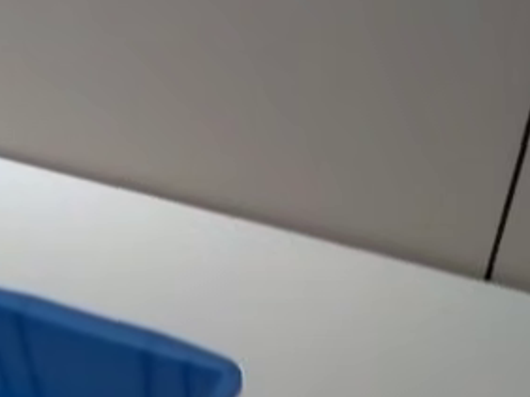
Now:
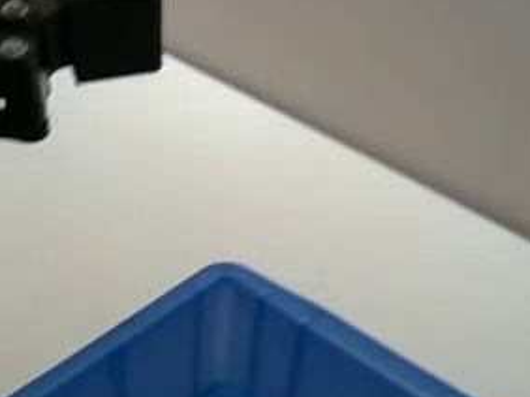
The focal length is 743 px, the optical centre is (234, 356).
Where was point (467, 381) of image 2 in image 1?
[191, 336]
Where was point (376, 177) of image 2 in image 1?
[105, 199]
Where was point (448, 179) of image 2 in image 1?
[163, 188]
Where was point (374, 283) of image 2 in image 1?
[109, 281]
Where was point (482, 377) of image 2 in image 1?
[203, 330]
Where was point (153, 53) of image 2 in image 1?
out of view
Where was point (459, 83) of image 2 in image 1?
[144, 108]
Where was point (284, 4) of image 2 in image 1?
out of view
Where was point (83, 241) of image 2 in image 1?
out of view
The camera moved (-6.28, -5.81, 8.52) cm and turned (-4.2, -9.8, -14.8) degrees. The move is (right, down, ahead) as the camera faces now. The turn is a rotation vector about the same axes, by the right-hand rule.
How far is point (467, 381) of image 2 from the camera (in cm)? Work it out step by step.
Match in image 1: (191, 336)
Lens distortion: small
Without the rotation = (191, 336) rotated by (4.2, 9.8, 14.8) degrees = (331, 288)
Disparity in x = 331 - 467 = -136 px
Pixels from centre = 331 - 234 = 97 px
Depth = (focal length × move right - pixels from centre × move ahead) / disparity = (743 × (-6.28) - 97 × 8.52) / (-136) = (-4666.04 - 826.44) / (-136) = -5492.48 / (-136) = 40.4 cm
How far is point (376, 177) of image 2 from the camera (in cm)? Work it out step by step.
Match in image 1: (105, 199)
Lens distortion: small
Without the rotation = (105, 199) rotated by (4.2, 9.8, 14.8) degrees = (282, 132)
Disparity in x = 282 - 376 = -94 px
Pixels from centre = 282 - 234 = 48 px
Depth = (focal length × move right - pixels from centre × move ahead) / disparity = (743 × (-6.28) - 48 × 8.52) / (-94) = (-4666.04 - 408.96) / (-94) = -5075 / (-94) = 54.0 cm
